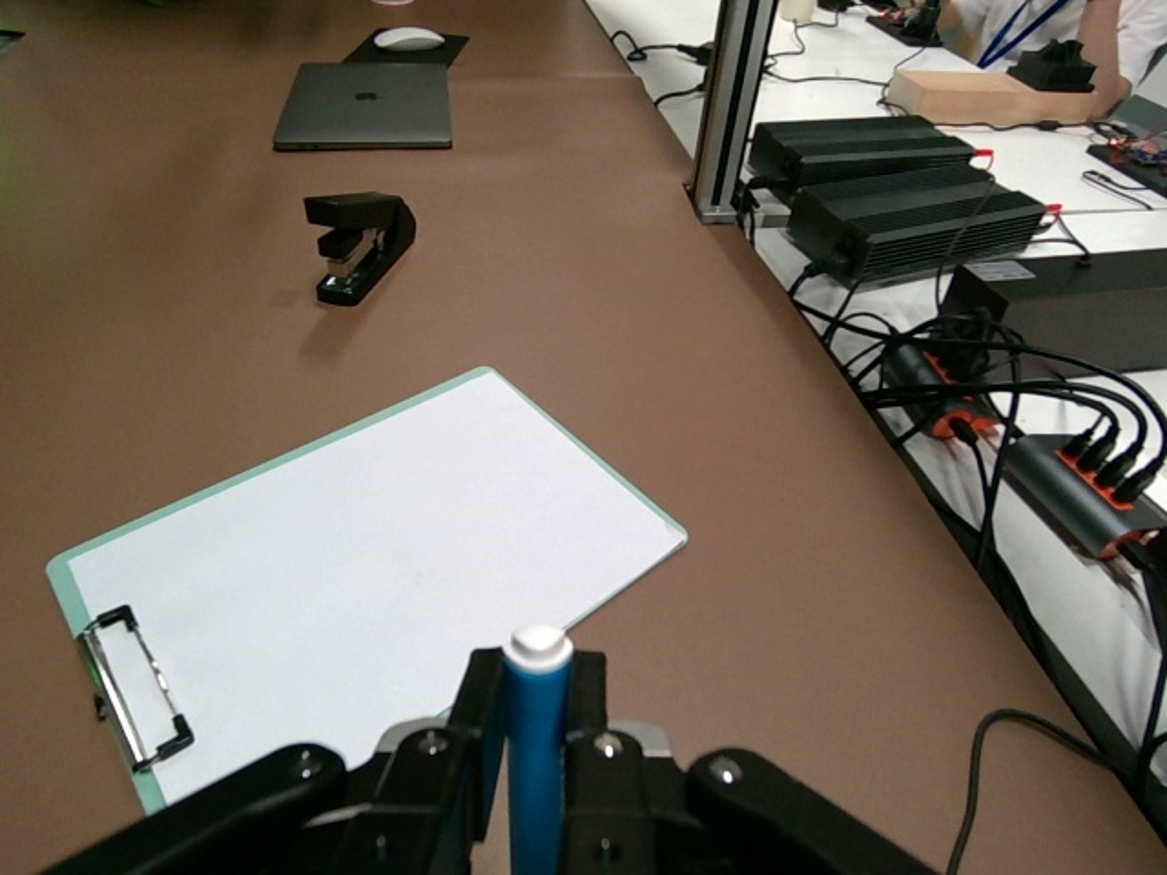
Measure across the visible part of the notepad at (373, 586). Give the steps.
Physical span ~ 28.4 cm
Edges: (166, 679), (620, 476)
Span in the image = sqrt((620 - 166)**2 + (679 - 476)**2) = 497 px
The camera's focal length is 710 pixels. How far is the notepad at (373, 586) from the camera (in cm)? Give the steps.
Depth = focal length * physical span / span in the image = 710 * 28.4 / 497 = 40.6 cm
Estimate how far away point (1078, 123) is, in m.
1.128
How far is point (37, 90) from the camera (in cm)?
92.7
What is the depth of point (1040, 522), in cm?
48.9
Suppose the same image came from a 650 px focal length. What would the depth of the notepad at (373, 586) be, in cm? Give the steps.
Depth = focal length * physical span / span in the image = 650 * 28.4 / 497 = 37.1 cm
